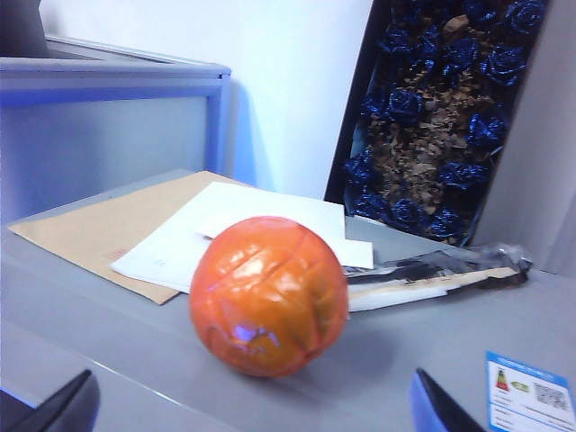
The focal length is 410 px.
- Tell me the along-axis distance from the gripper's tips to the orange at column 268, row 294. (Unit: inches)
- roughly 2.5 in
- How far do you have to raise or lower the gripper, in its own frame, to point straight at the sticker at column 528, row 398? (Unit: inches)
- down by 4.5 in
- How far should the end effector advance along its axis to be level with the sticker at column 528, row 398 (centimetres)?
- roughly 7.5 cm
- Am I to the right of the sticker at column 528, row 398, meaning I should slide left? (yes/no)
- no
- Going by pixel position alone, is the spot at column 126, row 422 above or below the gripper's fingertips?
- below
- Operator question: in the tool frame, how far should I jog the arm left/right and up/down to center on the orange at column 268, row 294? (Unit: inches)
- left by 0.1 in; down by 1.4 in
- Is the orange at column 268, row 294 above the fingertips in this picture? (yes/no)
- yes
